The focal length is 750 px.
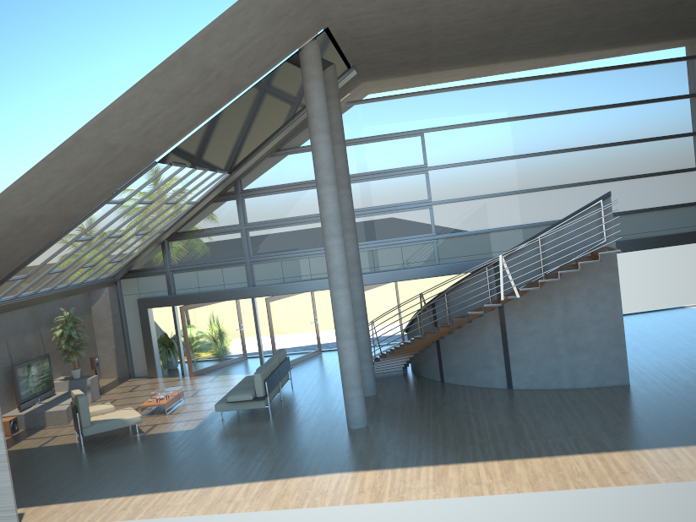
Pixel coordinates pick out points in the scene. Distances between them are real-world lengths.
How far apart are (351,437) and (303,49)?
681 cm

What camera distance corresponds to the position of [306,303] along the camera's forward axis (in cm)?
2110

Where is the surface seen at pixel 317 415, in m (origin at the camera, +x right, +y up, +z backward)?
(-0.61, -3.05, -14.68)

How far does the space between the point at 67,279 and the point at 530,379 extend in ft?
34.8

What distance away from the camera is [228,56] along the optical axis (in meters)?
11.2

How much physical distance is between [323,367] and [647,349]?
775 cm

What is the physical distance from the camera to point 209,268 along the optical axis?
2035 centimetres

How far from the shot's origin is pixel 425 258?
768 inches

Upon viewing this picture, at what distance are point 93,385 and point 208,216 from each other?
17.5ft

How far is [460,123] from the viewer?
19319 mm

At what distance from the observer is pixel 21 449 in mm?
14834

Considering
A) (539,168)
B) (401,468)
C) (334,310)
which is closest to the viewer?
(401,468)

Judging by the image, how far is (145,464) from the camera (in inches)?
504

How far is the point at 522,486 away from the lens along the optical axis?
989 cm

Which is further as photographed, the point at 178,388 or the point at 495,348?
the point at 178,388

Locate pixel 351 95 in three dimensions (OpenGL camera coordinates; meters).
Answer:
(0.10, 4.34, -19.81)

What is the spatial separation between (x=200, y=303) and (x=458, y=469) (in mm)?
11610

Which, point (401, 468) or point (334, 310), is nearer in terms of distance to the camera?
point (401, 468)

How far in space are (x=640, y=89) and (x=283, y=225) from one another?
32.2ft

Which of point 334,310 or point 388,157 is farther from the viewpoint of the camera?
point 388,157

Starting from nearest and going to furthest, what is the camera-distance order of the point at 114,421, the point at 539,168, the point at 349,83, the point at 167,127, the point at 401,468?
the point at 401,468 < the point at 167,127 < the point at 114,421 < the point at 349,83 < the point at 539,168

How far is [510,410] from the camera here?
13.5 metres

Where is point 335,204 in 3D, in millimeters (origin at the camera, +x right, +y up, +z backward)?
(-219, 993, -13273)
